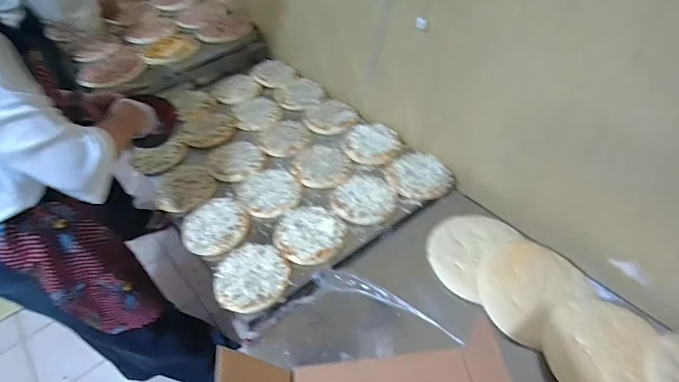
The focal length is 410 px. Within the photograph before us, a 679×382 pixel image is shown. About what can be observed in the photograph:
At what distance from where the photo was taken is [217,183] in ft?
3.35

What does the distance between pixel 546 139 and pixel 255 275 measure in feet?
2.04

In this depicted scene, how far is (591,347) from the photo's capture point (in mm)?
676

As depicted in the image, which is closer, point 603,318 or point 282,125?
point 603,318

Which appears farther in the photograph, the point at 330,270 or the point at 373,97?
the point at 373,97

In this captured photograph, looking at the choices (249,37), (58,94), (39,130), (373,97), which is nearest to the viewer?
(39,130)

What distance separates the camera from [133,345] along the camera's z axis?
3.559 feet

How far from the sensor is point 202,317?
1444 mm

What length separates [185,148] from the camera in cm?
113.2

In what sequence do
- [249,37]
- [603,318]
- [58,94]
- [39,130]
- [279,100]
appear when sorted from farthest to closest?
[249,37] > [279,100] > [58,94] > [603,318] > [39,130]

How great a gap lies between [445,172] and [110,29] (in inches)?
55.61

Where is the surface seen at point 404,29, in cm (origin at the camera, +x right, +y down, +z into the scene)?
(14.5, -36.5, 94.2)

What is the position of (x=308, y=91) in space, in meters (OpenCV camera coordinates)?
(-0.099, -0.316, 1.308)

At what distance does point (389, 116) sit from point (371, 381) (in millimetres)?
747

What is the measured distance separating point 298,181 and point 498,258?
483 mm

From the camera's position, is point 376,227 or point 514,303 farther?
point 376,227

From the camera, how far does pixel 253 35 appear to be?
1.52 meters

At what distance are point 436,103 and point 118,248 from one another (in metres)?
0.83

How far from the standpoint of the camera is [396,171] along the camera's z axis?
3.327ft

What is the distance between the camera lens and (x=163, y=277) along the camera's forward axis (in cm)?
164.6

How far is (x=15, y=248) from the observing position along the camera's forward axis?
29.13 inches

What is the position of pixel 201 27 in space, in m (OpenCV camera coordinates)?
(-0.565, -0.666, 1.665)

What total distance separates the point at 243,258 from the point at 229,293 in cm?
7.9
